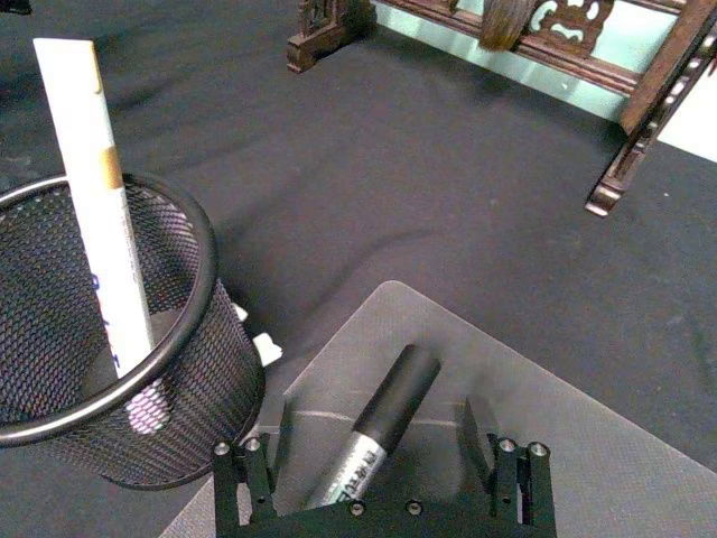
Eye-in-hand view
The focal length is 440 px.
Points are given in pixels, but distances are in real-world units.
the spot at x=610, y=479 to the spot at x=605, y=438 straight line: 1.7 cm.
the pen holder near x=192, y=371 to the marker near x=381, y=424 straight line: 8.2 cm.
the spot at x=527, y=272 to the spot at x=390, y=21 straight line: 27.9 cm.
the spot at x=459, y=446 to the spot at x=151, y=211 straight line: 15.5 cm.
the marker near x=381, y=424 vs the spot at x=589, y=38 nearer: The marker near x=381, y=424.
